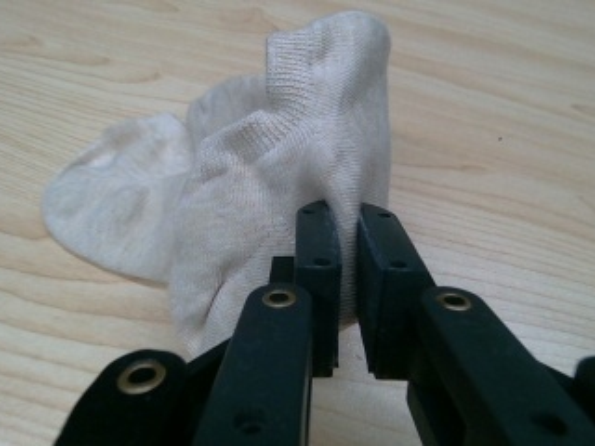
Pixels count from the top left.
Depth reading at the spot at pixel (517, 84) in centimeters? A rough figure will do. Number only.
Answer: 22
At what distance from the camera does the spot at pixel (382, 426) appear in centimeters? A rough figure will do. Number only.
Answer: 14
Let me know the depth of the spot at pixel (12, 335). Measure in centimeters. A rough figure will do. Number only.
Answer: 15
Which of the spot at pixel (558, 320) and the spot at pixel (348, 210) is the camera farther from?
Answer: spot at pixel (558, 320)
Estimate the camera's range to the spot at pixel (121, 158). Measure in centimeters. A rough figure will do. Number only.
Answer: 19
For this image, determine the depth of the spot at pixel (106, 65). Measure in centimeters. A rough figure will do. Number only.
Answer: 23
